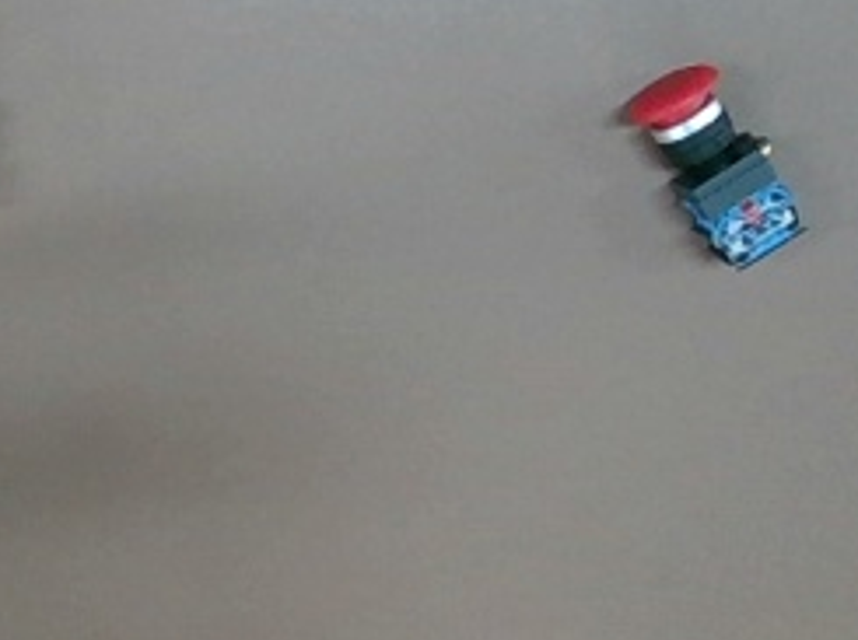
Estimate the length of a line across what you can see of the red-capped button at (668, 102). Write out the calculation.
Physical size ≈ 3.5 cm
Endpoints: (640, 121), (715, 71)
Apparent size = √((715 − 640)² + (121 − 71)²) = 90 px
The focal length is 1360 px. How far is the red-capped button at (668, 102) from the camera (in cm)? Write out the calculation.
Distance = focal length × physical size / apparent size = 1360 × 3.5 / 90 = 52.9 cm
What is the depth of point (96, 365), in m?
0.58
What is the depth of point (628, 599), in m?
0.59
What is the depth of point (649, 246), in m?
0.57
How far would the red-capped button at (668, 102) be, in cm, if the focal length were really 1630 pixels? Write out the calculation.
Distance = focal length × physical size / apparent size = 1630 × 3.5 / 90 = 63.4 cm
